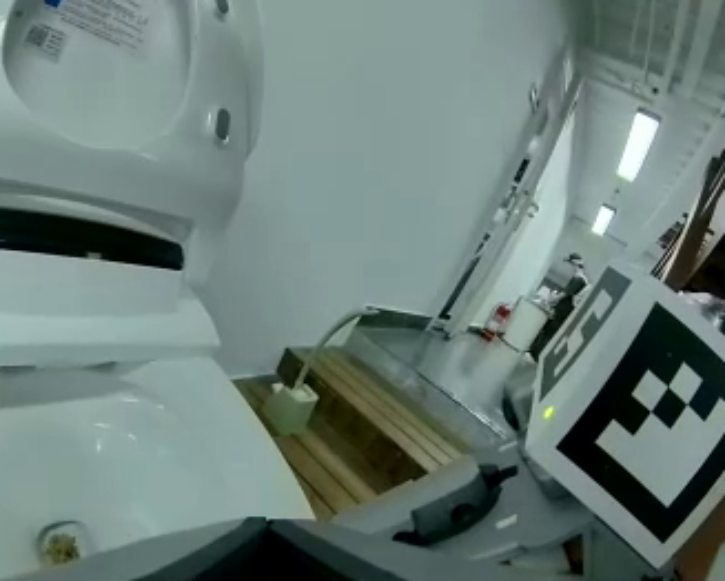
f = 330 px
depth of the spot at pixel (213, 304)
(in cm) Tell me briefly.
About 74 centimeters.
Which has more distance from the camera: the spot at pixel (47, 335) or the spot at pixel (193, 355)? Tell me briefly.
The spot at pixel (193, 355) is deeper.
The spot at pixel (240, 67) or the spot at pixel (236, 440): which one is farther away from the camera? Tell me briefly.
The spot at pixel (240, 67), it's more distant.
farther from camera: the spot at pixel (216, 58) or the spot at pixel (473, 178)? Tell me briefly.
The spot at pixel (473, 178) is farther.
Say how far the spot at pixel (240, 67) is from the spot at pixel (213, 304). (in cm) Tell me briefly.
Best guess: 53 centimeters.
